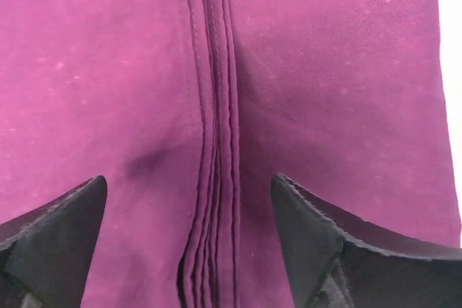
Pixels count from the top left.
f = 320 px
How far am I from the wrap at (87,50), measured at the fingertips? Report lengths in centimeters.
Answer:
Distance is 8.9 cm.
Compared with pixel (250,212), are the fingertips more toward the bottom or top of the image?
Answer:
The fingertips are closer to the top edge than pixel (250,212).
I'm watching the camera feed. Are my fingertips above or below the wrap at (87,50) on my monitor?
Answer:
In the 2D image, the fingertips are below the wrap at (87,50).
